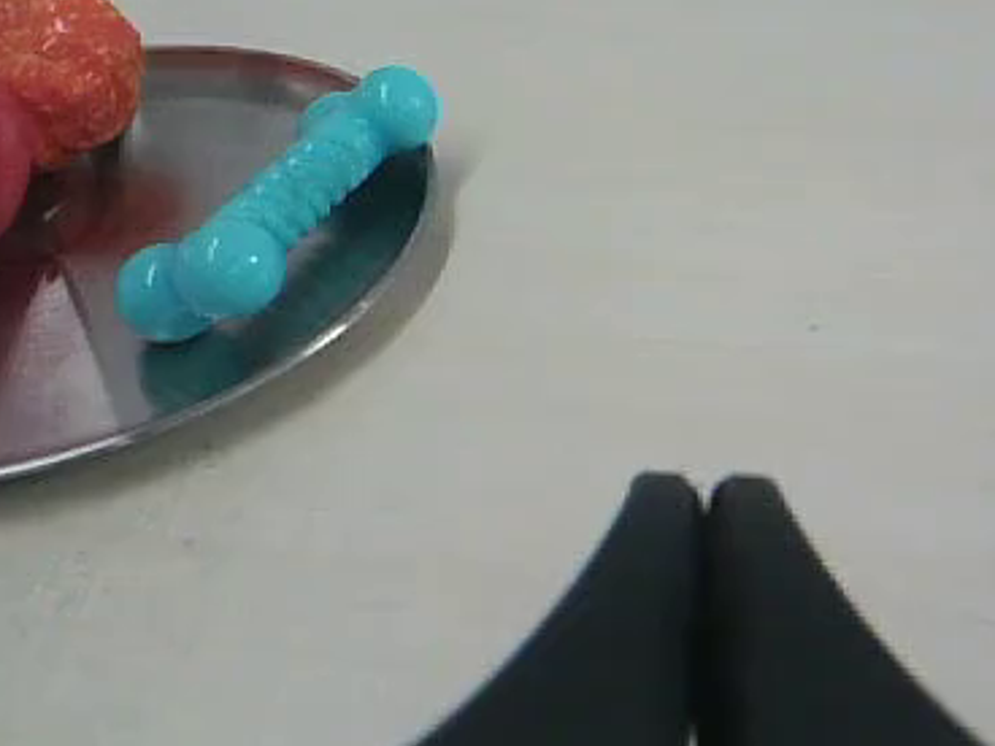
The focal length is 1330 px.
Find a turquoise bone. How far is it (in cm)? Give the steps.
Pixel: (277, 198)
Edges: (136, 334), (430, 86)
Apparent size = sqrt((430 - 136)^2 + (334 - 86)^2) = 385 px
Real size ≈ 13.8 cm
Depth = focal length * real size / apparent size = 1330 * 13.8 / 385 = 47.7 cm
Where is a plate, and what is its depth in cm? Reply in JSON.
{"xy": [1, 360], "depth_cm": 41.9}
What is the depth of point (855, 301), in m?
0.44
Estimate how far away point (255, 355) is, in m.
0.41
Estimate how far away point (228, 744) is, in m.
0.31
